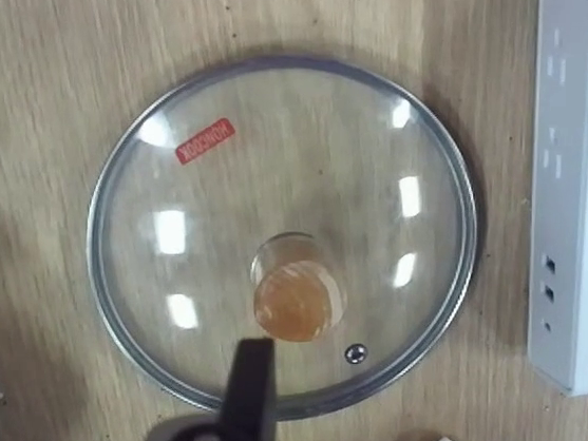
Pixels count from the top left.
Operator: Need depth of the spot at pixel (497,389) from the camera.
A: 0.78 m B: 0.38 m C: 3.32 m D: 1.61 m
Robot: B
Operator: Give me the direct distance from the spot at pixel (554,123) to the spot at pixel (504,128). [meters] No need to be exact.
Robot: 0.03 m.
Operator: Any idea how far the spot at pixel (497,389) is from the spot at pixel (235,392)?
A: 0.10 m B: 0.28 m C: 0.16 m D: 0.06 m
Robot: B
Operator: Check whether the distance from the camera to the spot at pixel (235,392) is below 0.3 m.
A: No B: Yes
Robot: B
